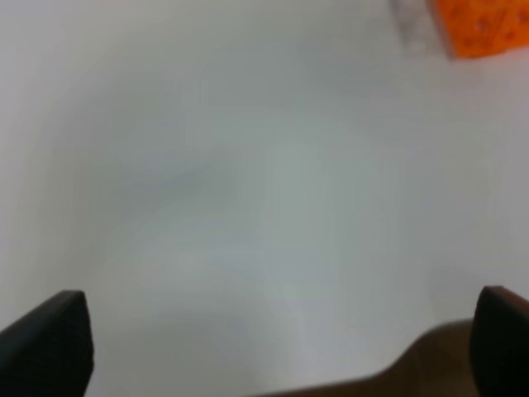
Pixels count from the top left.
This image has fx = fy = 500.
Prompt: The rack at (481, 29) is on the left or the right of the end effector?
Response: right

Prompt: As viewed from the wrist camera, by how much is the rack at (481, 29) above or below the gripper's line in cm?
Response: up 4.1 cm

Prompt: Along the gripper's pointing direction, would the rack at (481, 29) lie beyond a 53 cm advance? Write 1 for yes and 0 for no.
Response: 0

